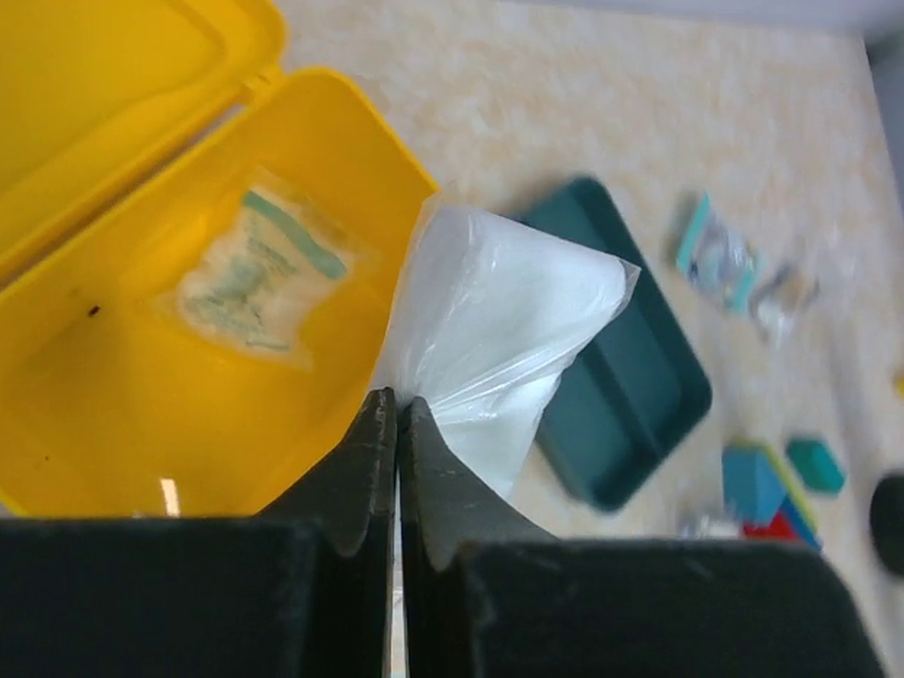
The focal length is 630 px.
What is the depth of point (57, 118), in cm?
26.4
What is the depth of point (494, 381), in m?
0.164
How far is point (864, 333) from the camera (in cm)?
64.5
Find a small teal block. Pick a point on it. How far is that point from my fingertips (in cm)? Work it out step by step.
Where the fingertips would meet: pixel (395, 412), depth ~ 14.9 cm
Small teal block: pixel (813, 461), depth ~ 55.1 cm
Forward = object depth - fingertip depth = 55.1 - 14.9 = 40.2 cm
Right of the fingertips ~ 37.1 cm
Down from the fingertips ~ 9.7 cm
Total distance = sqrt(forward**2 + right**2 + down**2) = sqrt(40.2**2 + 37.1**2 + 9.7**2) = 55.6 cm
